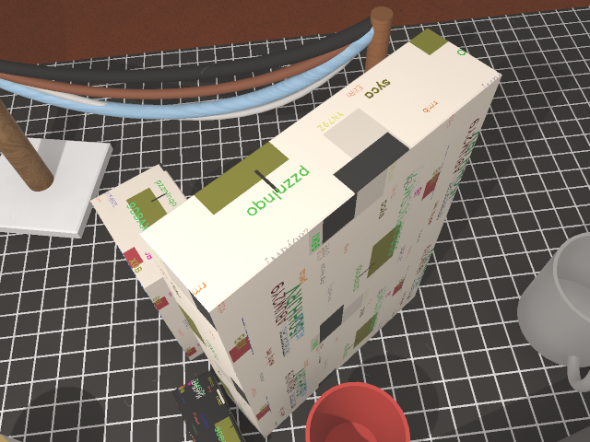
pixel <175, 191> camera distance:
0.417m
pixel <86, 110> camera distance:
0.493m
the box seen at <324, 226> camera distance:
0.256m
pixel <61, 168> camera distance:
0.626m
